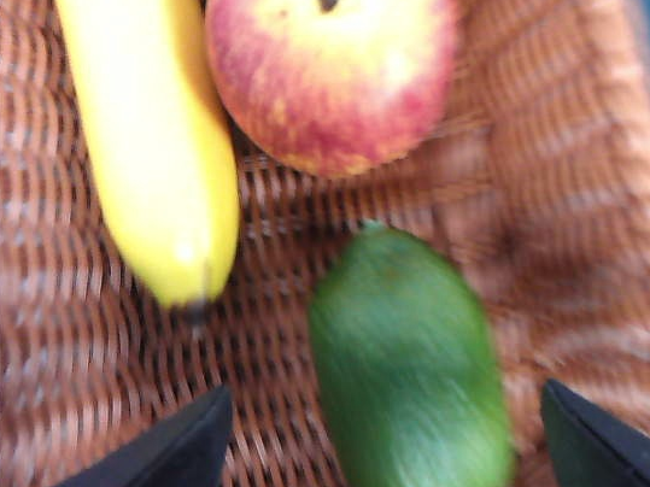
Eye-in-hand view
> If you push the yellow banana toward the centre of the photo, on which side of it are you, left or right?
left
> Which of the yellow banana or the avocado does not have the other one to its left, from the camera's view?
the yellow banana
